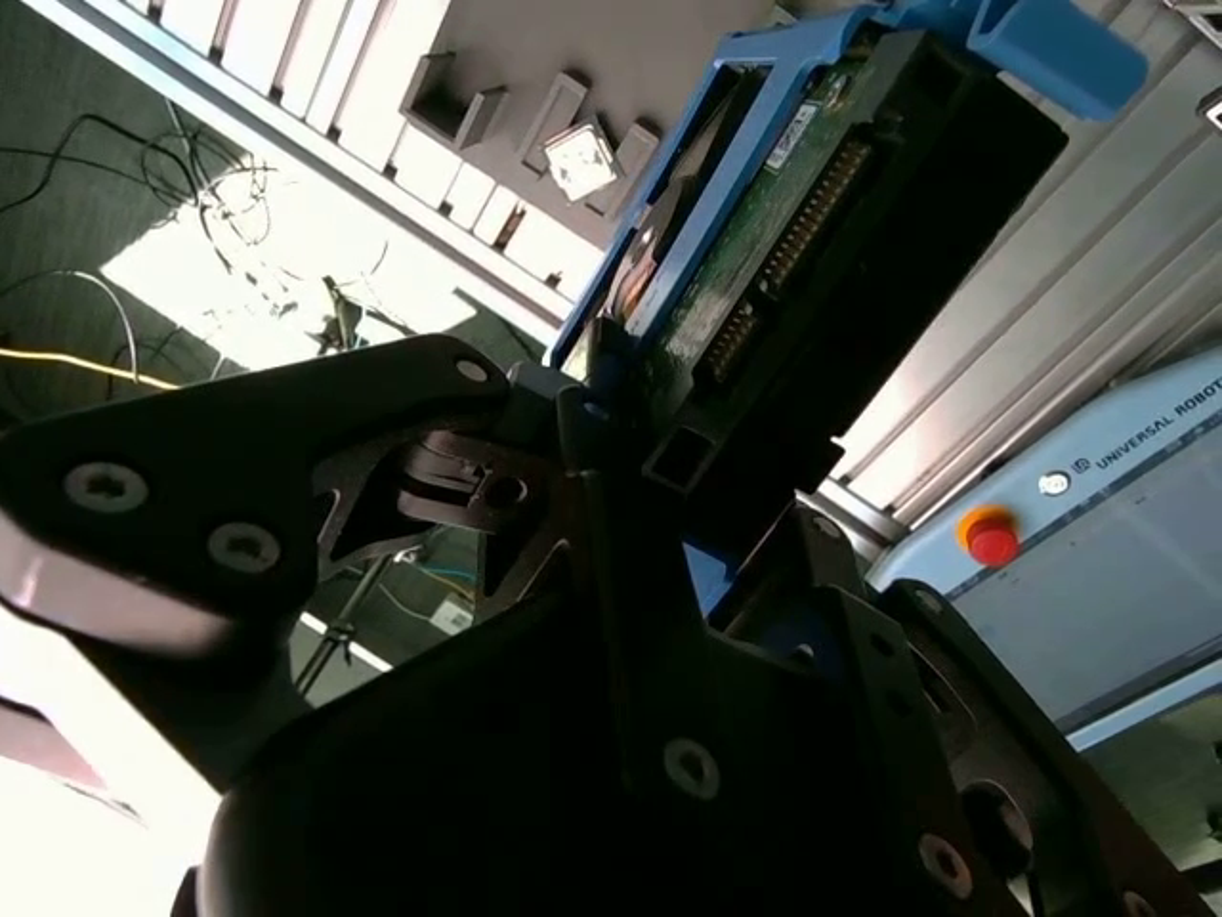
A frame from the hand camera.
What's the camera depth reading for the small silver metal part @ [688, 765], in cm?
6.9 centimeters.

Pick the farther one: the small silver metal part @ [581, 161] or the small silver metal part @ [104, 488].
The small silver metal part @ [581, 161].

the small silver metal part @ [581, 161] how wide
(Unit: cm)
3.5 centimeters.

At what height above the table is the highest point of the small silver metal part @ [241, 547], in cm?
41.2 centimeters.

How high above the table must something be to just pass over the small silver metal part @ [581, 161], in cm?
2.0 centimeters.

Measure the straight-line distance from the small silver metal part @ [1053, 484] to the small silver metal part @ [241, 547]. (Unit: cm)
49.4 centimeters.

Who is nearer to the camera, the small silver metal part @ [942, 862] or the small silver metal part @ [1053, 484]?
The small silver metal part @ [942, 862].

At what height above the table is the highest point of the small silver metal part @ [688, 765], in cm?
41.6 centimeters.

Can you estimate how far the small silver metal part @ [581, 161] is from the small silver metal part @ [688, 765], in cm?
40.4 centimeters.

